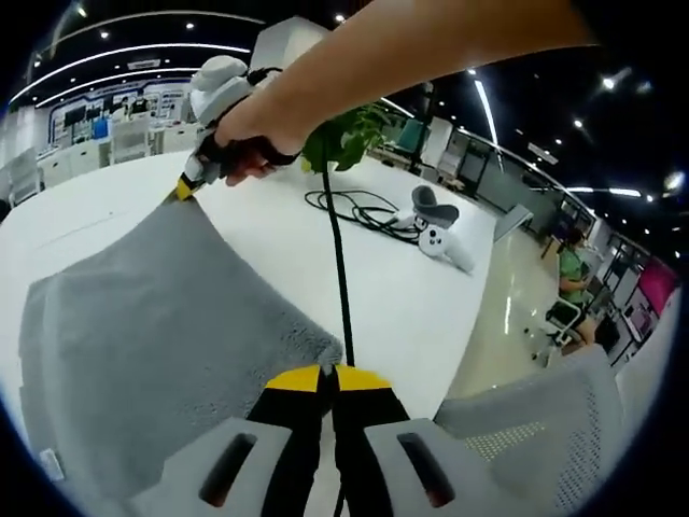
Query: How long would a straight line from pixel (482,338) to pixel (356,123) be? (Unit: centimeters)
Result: Roughly 177.9 centimeters.
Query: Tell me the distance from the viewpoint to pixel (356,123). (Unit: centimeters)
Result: Somewhere near 53.7 centimeters.
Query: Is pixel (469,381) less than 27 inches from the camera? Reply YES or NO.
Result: NO
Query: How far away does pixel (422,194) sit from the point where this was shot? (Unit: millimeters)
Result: Maybe 669 millimeters.
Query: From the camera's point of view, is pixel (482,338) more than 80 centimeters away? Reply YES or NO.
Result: YES
